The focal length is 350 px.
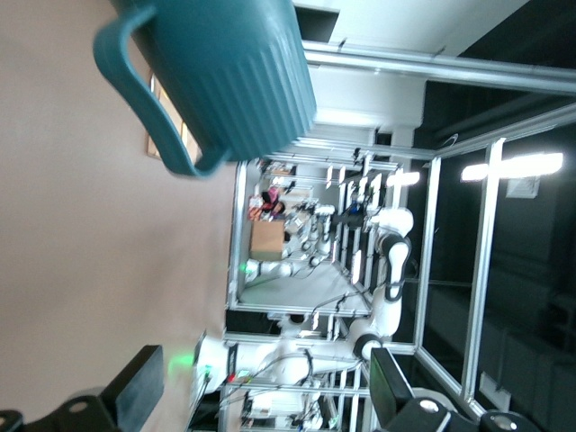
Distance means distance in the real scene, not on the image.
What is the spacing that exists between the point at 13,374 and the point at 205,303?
1.093 meters

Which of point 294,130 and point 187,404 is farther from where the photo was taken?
point 187,404

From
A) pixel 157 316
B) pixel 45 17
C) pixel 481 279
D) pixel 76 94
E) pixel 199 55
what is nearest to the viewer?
pixel 199 55

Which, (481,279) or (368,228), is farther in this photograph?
(481,279)

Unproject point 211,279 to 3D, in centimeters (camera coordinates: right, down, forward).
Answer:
(-34.9, 26.0, 152.4)

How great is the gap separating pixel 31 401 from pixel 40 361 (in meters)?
0.043

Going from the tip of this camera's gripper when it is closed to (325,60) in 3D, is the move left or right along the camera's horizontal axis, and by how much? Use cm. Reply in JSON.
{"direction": "right", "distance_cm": 9.0}

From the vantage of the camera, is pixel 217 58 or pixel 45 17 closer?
pixel 217 58

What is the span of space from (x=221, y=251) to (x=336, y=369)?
81.9 centimetres

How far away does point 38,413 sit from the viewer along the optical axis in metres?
0.412

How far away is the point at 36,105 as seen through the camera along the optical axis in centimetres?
37.0

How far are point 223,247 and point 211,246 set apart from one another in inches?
14.29

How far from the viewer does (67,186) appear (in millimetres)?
435

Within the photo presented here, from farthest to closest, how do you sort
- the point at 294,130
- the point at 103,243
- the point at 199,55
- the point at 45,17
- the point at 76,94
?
the point at 103,243 → the point at 76,94 → the point at 45,17 → the point at 294,130 → the point at 199,55

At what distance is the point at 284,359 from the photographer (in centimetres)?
134.6

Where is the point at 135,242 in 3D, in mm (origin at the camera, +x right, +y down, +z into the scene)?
(-296, 43, 662)

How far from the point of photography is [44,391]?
1.372 feet

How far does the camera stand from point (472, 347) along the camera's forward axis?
4.997 feet

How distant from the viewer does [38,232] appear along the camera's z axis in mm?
388

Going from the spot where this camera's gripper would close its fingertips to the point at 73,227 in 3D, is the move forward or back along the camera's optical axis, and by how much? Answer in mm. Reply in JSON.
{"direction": "forward", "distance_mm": 290}

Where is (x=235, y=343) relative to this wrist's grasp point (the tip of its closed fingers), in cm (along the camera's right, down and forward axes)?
(-21.3, 43.4, 123.6)

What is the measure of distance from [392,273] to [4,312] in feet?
3.555

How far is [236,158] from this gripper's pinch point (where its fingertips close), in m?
0.097

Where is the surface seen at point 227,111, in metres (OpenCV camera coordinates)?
(-0.030, -0.052, 0.166)

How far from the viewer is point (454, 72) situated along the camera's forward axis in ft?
2.731

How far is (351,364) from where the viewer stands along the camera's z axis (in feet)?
4.339

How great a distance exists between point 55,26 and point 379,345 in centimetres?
127.6
